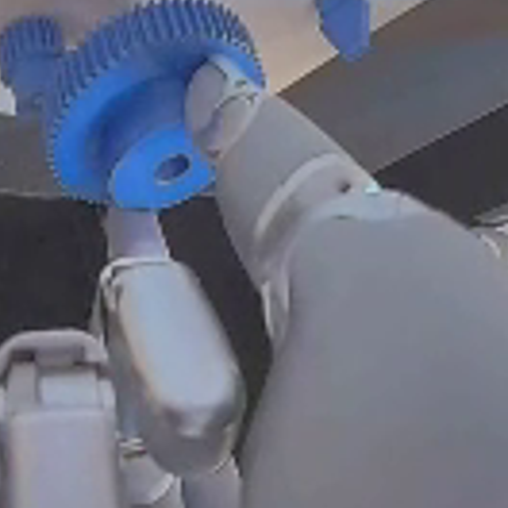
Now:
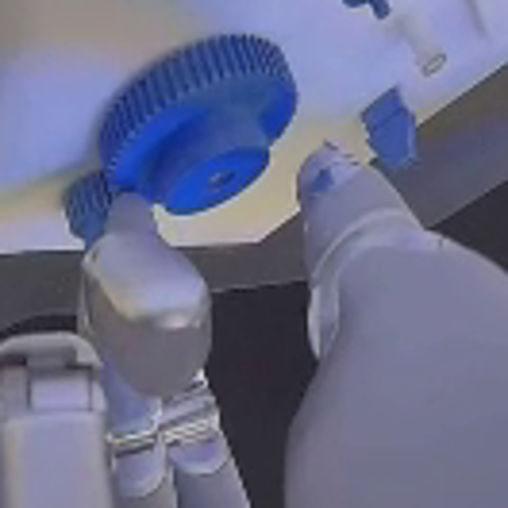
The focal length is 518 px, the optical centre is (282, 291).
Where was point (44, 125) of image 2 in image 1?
out of view
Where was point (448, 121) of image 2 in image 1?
[409, 27]
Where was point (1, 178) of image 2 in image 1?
out of view
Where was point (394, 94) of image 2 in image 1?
out of view
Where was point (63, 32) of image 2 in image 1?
out of view
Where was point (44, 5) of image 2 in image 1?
out of view
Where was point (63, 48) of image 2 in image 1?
out of view
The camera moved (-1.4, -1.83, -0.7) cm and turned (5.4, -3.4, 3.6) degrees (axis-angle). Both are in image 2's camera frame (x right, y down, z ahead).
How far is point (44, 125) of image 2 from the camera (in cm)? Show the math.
Same point in image 1: out of view, so can't triangulate
Depth by eye ~ 12.6 cm
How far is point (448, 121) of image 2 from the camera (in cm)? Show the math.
Same point in image 1: (409, 27)
Lens distortion: too large to triangulate
Depth by eye ~ 28.4 cm
